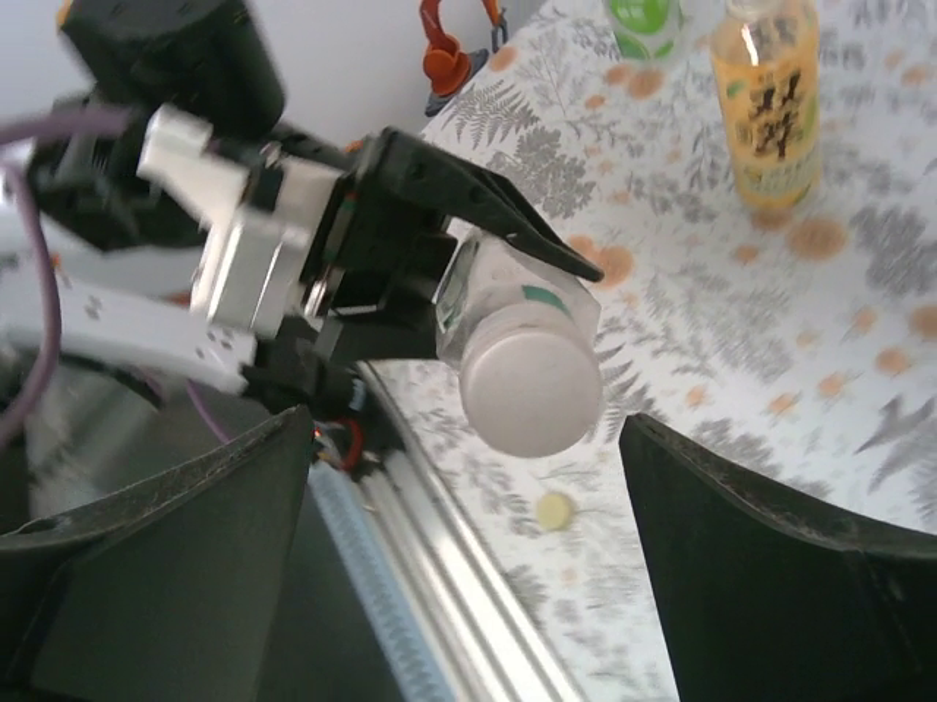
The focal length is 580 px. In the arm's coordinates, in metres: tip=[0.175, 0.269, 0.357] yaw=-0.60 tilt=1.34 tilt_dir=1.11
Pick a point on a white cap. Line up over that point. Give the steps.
White cap: pixel (530, 392)
Going straight down, the gripper lands at: (493, 436)
Gap right in the image ≈ 0.013 m
Gap up in the image ≈ 0.010 m
Image right, in the arm's axes = (cos(yaw), sin(yaw)) = (cos(-0.60), sin(-0.60)) = (0.825, -0.565)
Image up, in the arm's axes = (-sin(yaw), cos(yaw)) = (0.565, 0.825)
Move = gap right × image right + gap up × image up = 0.013 × (0.825, -0.565) + 0.010 × (0.565, 0.825) = (0.016, 0.001) m
Goal = tip + move = (0.175, 0.269) + (0.016, 0.001) = (0.191, 0.270) m
Distance to move = √(0.016² + 0.001²) = 0.016 m
Lined up before moving (within 0.02 m)? 0.016 < 0.02, so yes
